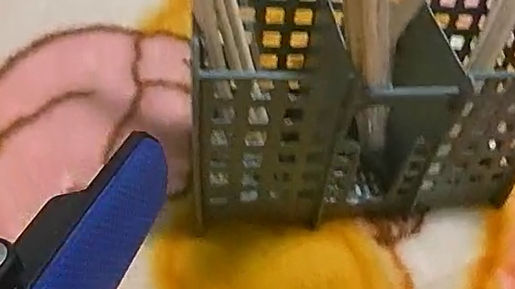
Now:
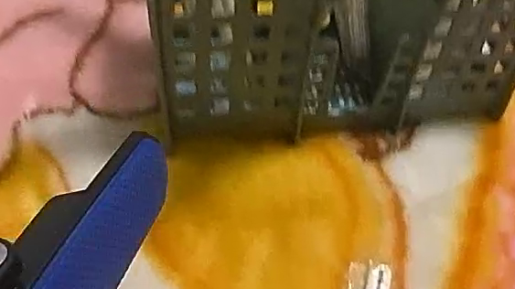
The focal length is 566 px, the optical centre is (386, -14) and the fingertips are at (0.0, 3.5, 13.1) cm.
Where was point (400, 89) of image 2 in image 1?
[413, 182]
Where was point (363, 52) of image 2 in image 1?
[379, 147]
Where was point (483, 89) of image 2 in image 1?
[489, 180]
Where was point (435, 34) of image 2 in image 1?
[448, 137]
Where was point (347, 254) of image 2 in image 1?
out of view
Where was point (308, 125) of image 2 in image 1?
[328, 212]
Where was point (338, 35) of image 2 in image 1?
[359, 136]
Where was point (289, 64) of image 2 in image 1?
[314, 163]
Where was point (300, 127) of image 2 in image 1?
[321, 214]
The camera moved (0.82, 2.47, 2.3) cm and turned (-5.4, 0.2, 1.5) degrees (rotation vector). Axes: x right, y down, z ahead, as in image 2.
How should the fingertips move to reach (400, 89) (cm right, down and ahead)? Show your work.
Match in image 1: (413, 182)
Lens distortion: too large to triangulate
Depth: about 25.8 cm
Right of the camera = (x - centre x) * depth / focal length = (400 - 386) * 25.8 / 566 = 0.6 cm
Down from the camera = (y - centre y) * depth / focal length = (89 - (-14)) * 25.8 / 566 = 4.7 cm
Offset = (right, down, depth) - fingertips = (0.6, 4.7, 25.8) - (0.0, 3.5, 13.1) = (0.6, 1.2, 12.7) cm
Between the fingers? no
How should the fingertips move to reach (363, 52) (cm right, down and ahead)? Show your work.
Match in image 1: (379, 147)
Lens distortion: too large to triangulate
Depth: about 24.4 cm
Right of the camera = (x - centre x) * depth / focal length = (363 - 386) * 24.4 / 566 = -1.0 cm
Down from the camera = (y - centre y) * depth / focal length = (52 - (-14)) * 24.4 / 566 = 2.8 cm
Offset = (right, down, depth) - fingertips = (-1.0, 2.8, 24.4) - (0.0, 3.5, 13.1) = (-1.0, -0.7, 11.3) cm
Between the fingers? no
